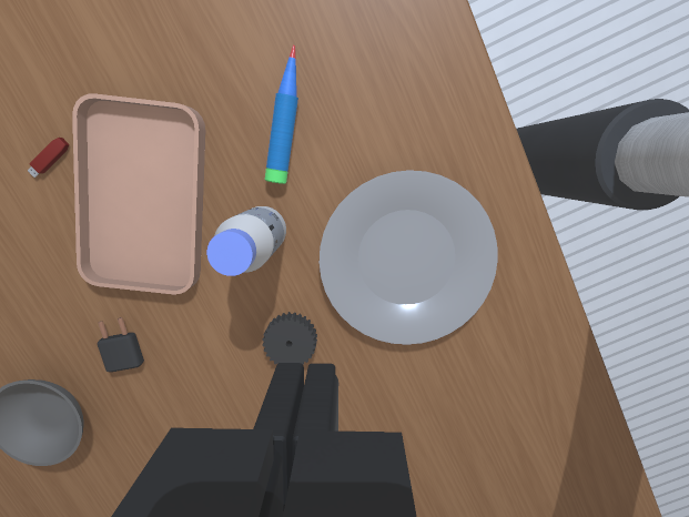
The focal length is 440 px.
**Tell me the distance from the camera to the charger at (120, 350). [millimeters] Number only.**
409

**which is deeper the bottle at (246, 241) or the plate at (408, 257)**
plate

**Pick the nearer of the marker at (283, 124) and pixel (669, 331).**
marker at (283, 124)

**Which is nearer in depth, the plug at (48, 156) or the bowl at (37, 422)?**
plug

